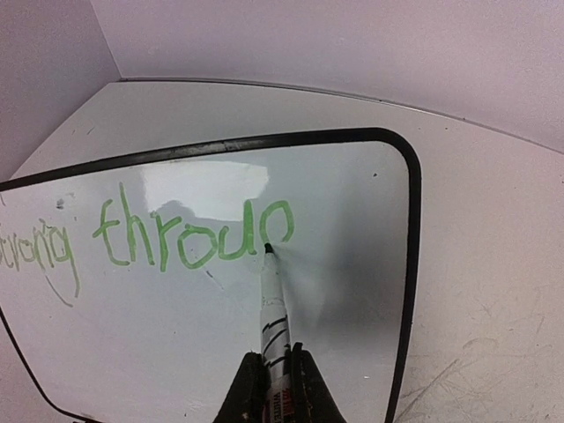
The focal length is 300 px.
between the green handwritten words @ column 189, row 235 and the white marker pen @ column 272, row 308 which is further from camera
Use a full sentence.
Answer: In this photo, of the green handwritten words @ column 189, row 235 and the white marker pen @ column 272, row 308, the more distant one is the green handwritten words.
Distance of the point at column 85, row 21 from the lens? No need to be exact. Use a full sentence.
Answer: Measured from the camera, the point at column 85, row 21 is 56 cm away.
For this image, determine the depth of the point at column 223, row 307. No need to be exact. Use a full sentence.
Answer: In camera coordinates, the point at column 223, row 307 has a depth of 15 cm.
